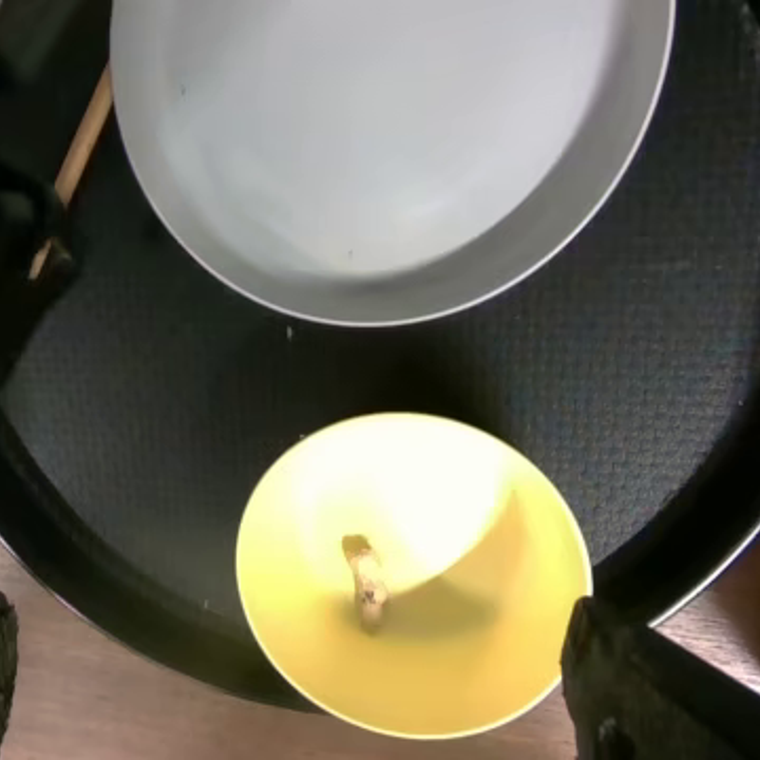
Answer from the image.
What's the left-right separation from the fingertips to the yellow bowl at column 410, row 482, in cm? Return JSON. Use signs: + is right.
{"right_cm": 4.8}
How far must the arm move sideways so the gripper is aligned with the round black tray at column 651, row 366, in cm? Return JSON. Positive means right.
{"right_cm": 13.1}
